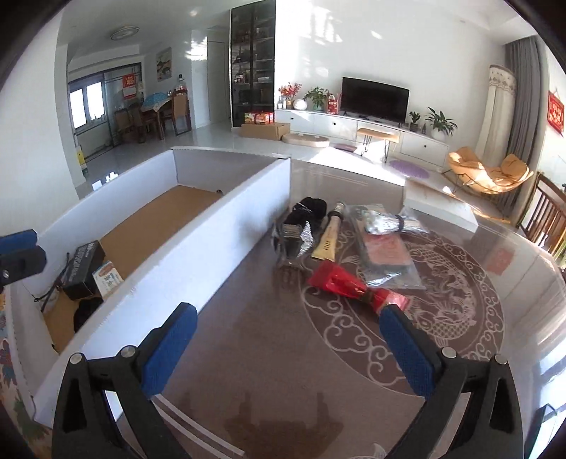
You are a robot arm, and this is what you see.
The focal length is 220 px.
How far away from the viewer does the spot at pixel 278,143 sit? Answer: About 2.57 m.
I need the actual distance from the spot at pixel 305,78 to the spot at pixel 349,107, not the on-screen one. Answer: About 0.78 m.
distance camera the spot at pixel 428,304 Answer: About 0.23 m.
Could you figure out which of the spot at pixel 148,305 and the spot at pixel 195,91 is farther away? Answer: The spot at pixel 195,91.
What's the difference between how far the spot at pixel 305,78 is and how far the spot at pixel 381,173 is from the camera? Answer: About 0.49 m.
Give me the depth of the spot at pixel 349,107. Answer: About 2.38 m.
